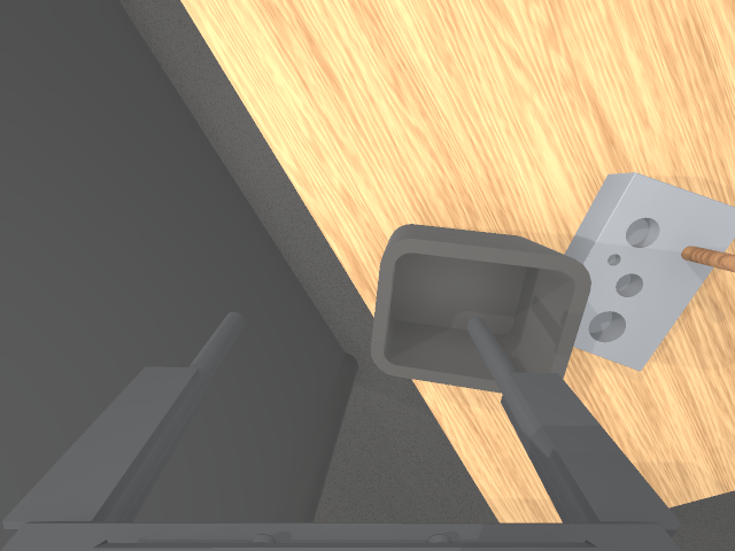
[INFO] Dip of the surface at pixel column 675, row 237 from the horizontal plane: 0°
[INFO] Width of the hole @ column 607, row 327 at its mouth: 23 mm
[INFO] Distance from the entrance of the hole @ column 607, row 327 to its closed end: 15 mm
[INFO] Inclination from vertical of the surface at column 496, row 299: 90°
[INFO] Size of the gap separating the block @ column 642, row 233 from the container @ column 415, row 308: 6 mm
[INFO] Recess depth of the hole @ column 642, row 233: 10 mm
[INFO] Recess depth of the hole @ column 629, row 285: 12 mm
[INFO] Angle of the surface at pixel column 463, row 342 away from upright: 0°
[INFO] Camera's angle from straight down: 17°
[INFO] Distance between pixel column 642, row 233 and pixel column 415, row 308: 158 mm
